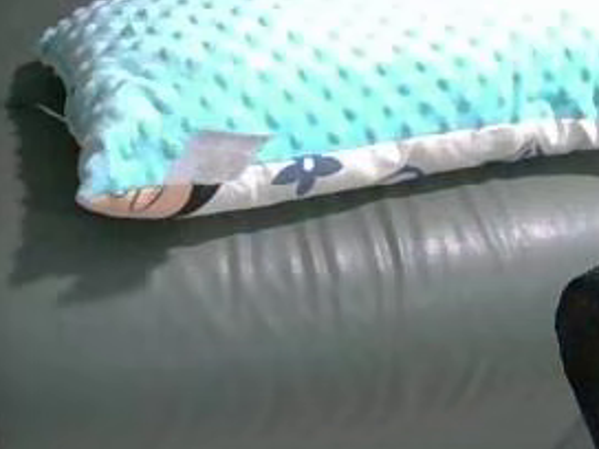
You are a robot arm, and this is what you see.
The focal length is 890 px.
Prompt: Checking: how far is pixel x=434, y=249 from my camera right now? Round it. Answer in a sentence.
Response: Its depth is about 64 cm.

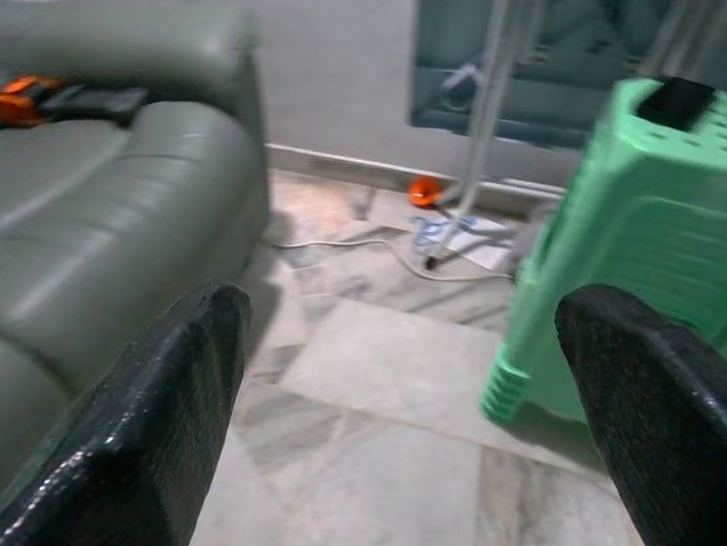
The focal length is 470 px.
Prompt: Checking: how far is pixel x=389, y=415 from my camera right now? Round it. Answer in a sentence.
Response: Its depth is about 97 cm.

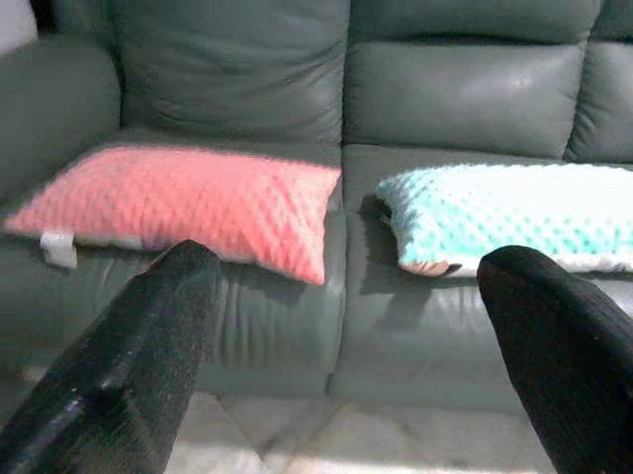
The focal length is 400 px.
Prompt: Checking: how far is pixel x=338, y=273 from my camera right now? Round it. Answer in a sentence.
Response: Its depth is about 59 cm.

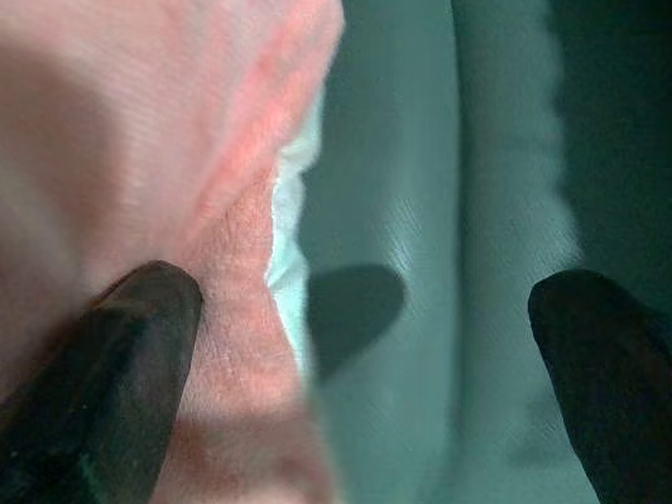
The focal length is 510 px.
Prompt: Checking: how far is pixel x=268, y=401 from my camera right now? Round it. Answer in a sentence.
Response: Its depth is about 11 cm.

